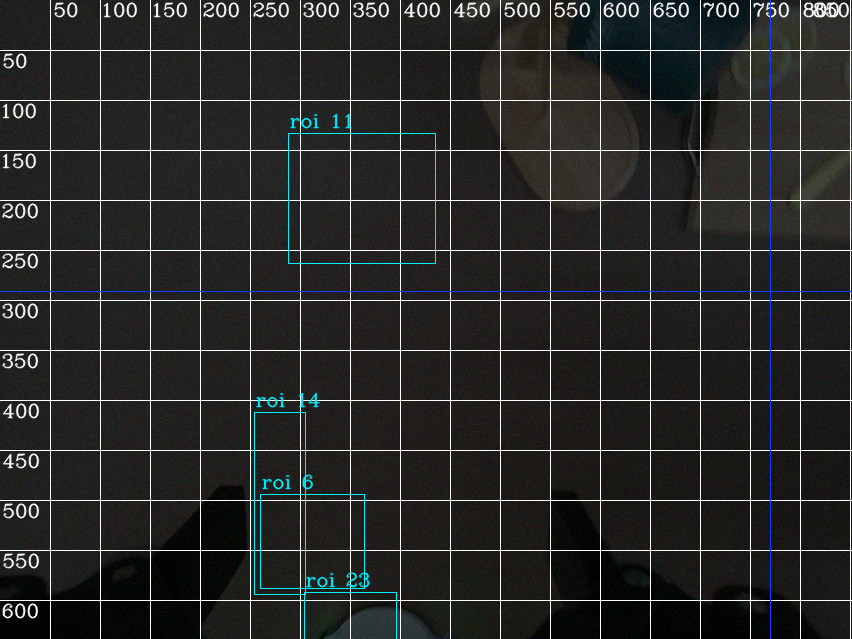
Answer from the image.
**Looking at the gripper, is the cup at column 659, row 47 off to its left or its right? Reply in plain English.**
From the hand's current position, the cup at column 659, row 47 is to the right.

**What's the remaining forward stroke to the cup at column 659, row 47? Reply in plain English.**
To be level with the cup at column 659, row 47, the gripper must still advance 18.3 cm.

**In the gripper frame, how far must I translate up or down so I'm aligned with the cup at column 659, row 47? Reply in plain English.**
To bring the jaws onto the cup at column 659, row 47 vertically in the wrist view, the gripper should travel 22.5 cm up.

